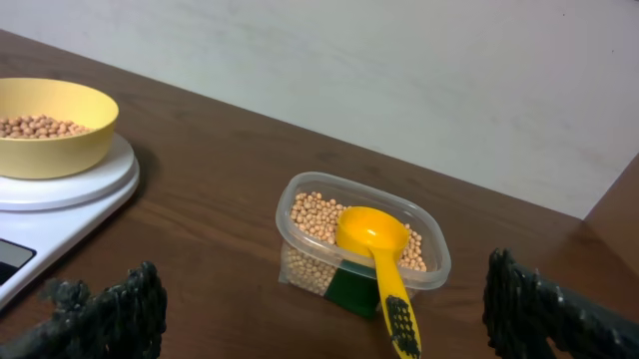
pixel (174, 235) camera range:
30.7 centimeters
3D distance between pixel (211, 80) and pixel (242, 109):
7.4 centimeters
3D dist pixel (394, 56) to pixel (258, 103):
25.4 centimeters
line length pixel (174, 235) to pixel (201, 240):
2.5 centimeters
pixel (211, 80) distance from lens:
58.4 centimeters
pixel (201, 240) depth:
31.3 centimeters
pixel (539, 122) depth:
56.7 centimeters
